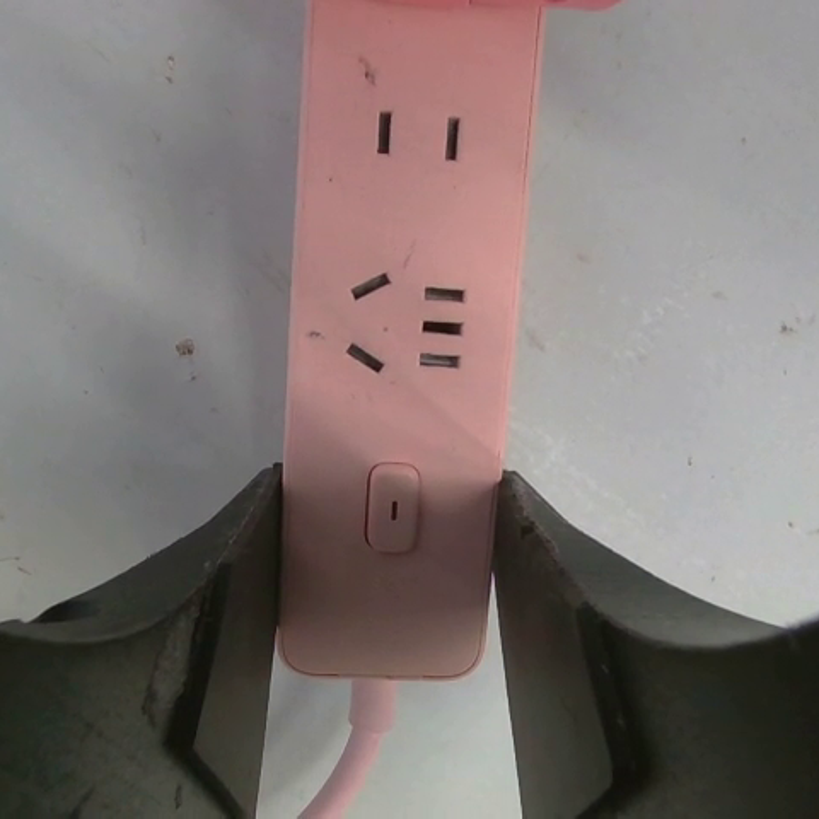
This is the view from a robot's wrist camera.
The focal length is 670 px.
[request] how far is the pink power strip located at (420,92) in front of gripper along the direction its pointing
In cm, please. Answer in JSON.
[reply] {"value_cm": 4.2}
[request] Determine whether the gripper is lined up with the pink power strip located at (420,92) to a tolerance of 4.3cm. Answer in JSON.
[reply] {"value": false}
